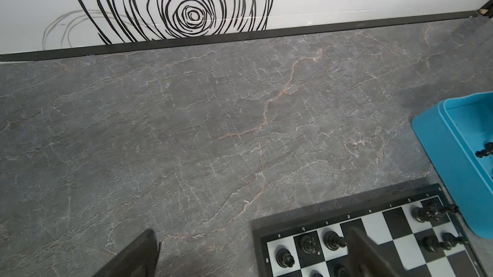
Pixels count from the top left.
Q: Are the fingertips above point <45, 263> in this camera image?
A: Yes.
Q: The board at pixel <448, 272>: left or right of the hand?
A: Right, I think.
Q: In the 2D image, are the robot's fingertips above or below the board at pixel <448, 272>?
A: The robot's fingertips appear above the board at pixel <448, 272> in the 2D image.
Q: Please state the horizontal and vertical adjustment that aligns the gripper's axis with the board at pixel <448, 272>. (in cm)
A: Shift 24 cm to the right and 18 cm down.
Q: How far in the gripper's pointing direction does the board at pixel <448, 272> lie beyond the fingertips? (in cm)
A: 8 cm from the fingertips.
